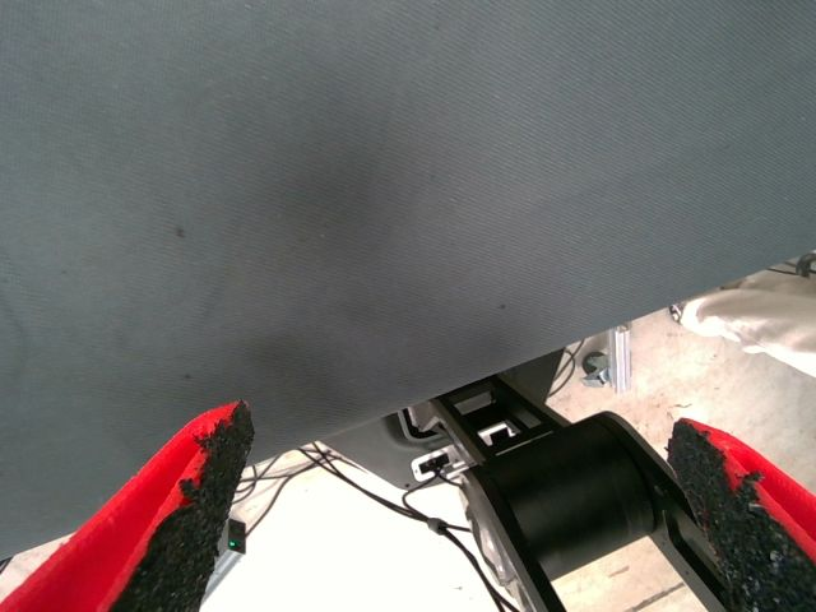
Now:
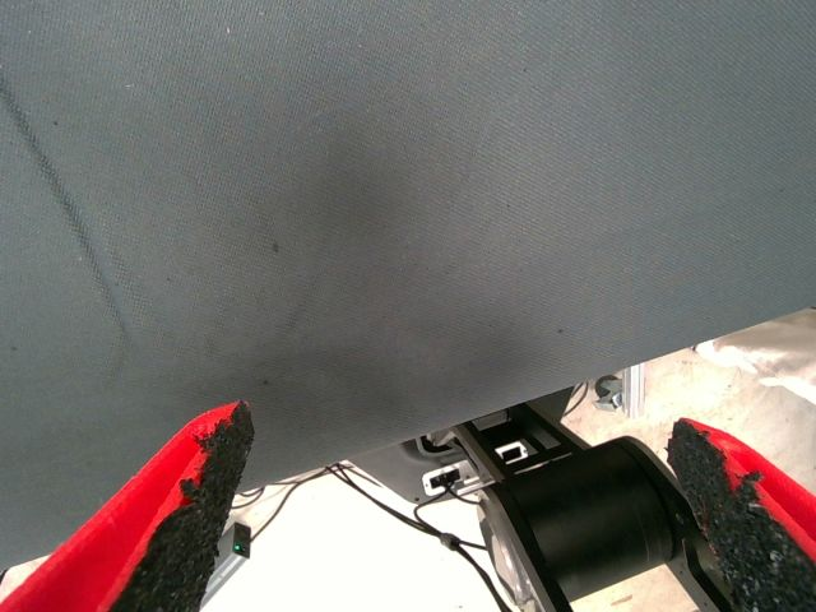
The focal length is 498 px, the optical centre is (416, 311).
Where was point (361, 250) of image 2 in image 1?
[275, 230]
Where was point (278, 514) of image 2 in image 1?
[271, 509]
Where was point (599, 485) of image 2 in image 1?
[579, 461]
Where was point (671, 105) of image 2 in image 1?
[600, 59]
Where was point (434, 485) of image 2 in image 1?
[423, 470]
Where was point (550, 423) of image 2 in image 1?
[532, 404]
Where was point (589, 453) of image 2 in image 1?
[569, 430]
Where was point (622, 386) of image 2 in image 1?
[609, 362]
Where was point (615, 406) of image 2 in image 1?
[602, 381]
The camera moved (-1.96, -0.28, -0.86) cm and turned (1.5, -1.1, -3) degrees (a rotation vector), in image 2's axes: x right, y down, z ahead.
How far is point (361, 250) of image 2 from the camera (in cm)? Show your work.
Match in image 1: (275, 230)
Lens distortion: small
Corrected for the turn = (275, 230) rotated by (-1.5, 1.1, 3) degrees = (290, 237)
Disparity in x = 290 − 361 = -71 px
Pixels from centre = 290 − 416 = -126 px
Depth = (focal length × move right − pixels from centre × move ahead) ÷ disparity = (498 × (-1.96) − (-126) × (-0.86)) ÷ (-71) = (-976.08 − 108.36) ÷ (-71) = -1084.44 ÷ (-71) = 15.3 cm
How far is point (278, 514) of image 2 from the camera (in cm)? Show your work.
Match in image 1: (271, 509)
Lens distortion: small
Corrected for the turn = (271, 509) rotated by (-1.5, 1.1, 3) degrees = (269, 515)
Disparity in x = 269 − 278 = -9 px, too small to triangulate
Depth ≈ 128.8 cm
